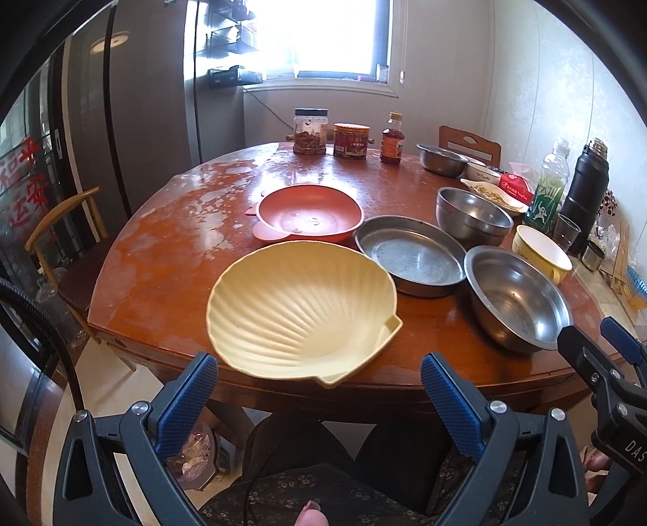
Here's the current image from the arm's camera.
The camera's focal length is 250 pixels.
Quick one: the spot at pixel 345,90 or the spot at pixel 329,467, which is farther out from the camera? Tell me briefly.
The spot at pixel 345,90 is deeper.

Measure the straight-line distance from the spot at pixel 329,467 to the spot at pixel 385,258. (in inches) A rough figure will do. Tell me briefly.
That's roughly 11 inches.

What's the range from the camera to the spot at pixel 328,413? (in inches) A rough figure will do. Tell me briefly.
Roughly 7 inches from the viewpoint.

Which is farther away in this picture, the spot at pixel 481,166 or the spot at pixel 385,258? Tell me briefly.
The spot at pixel 481,166, it's more distant.

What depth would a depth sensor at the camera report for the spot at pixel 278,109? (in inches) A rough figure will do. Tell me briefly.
It's roughly 48 inches from the lens.

